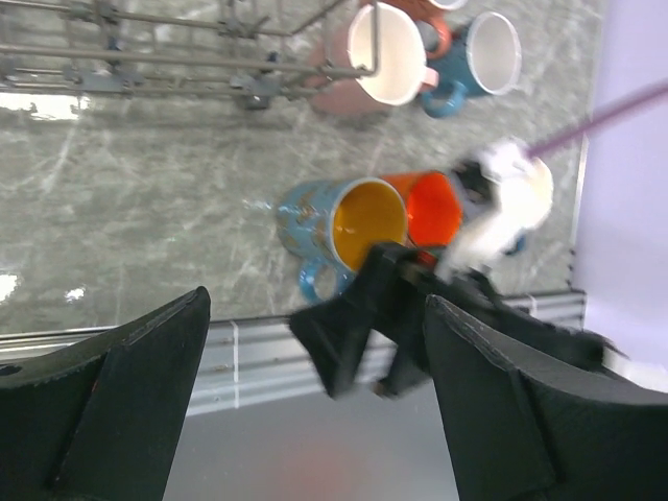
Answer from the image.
**Does this frame include the light blue mug? (Y/N)**
Y

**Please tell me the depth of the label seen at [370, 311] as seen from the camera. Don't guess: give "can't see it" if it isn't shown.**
can't see it

**Locate a pale pink mug and estimate the distance from the camera (m). Don't guess: give "can't see it" if it isn't shown.**
[389, 52], 0.372 m

**I want to know how far the orange mug seen at [433, 209] is from the camera. Don't guess: give "can't see it" if it isn't shown.**
0.482 m

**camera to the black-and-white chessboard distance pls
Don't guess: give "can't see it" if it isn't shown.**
can't see it

